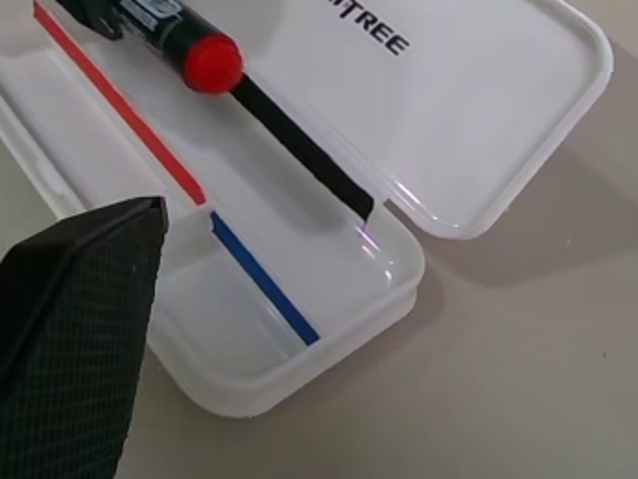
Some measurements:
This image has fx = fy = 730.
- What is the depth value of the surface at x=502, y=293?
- 24.8 centimetres from the camera.
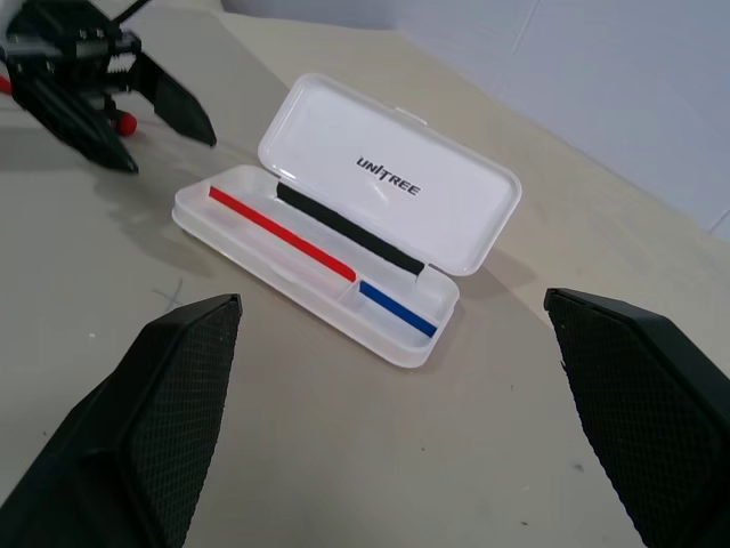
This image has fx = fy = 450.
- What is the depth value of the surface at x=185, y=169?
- 35.0 centimetres from the camera.
